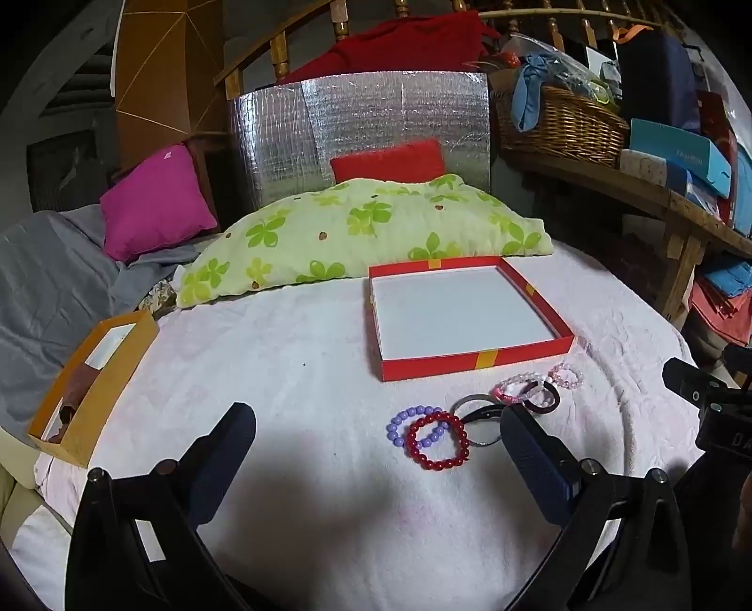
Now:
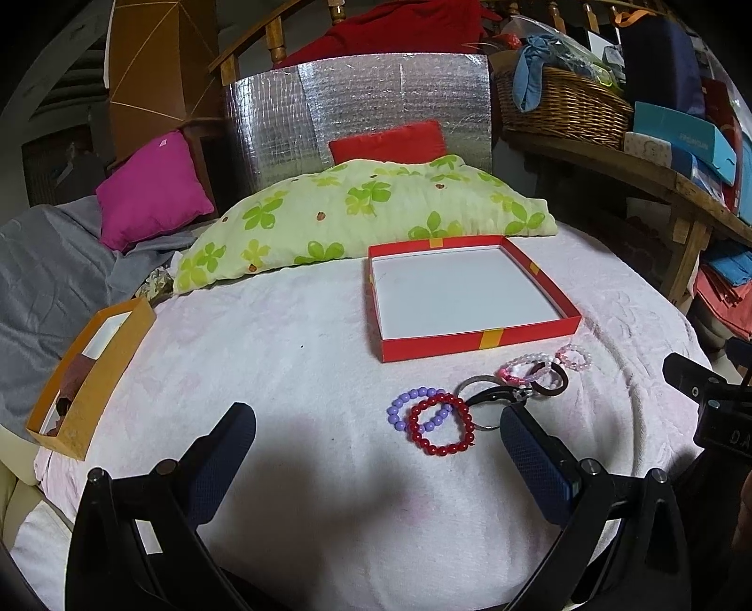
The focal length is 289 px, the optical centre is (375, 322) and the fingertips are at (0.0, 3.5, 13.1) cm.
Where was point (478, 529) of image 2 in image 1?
[474, 539]
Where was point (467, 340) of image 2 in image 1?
[464, 360]
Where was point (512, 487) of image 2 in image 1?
[504, 500]
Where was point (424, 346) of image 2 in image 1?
[422, 366]
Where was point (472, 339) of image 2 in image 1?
[468, 359]
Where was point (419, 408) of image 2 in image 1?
[417, 425]
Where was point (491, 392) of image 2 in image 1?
[486, 410]
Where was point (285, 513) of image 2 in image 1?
[289, 523]
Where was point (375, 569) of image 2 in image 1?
[376, 578]
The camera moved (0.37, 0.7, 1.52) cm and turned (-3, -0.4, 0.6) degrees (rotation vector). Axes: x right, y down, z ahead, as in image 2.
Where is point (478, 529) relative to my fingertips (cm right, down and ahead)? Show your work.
Same point in image 1: (474, 539)
Lens distortion: too large to triangulate
Estimated depth ≈ 17.8 cm
Right of the camera ≈ 8.3 cm
Down from the camera ≈ 16.7 cm
Offset = (right, down, depth) - fingertips = (8.3, 16.7, 17.8) - (0.0, 3.5, 13.1) = (8.3, 13.2, 4.7) cm
Between the fingers? no
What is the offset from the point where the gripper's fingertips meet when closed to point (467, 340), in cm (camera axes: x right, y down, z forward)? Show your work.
Same point in image 1: (464, 360)
Lens distortion: small
With the camera's turn undone = (464, 360) rotated by (3, 0.4, -0.6) degrees = (466, 344)
Disparity in y = 344 - 340 = 4 px, too small to triangulate
Estimated depth ≈ 31.0 cm
Right of the camera ≈ 10.2 cm
Down from the camera ≈ 2.0 cm
Offset = (right, down, depth) - fingertips = (10.2, 2.0, 31.0) - (0.0, 3.5, 13.1) = (10.2, -1.5, 17.9) cm
Between the fingers? no
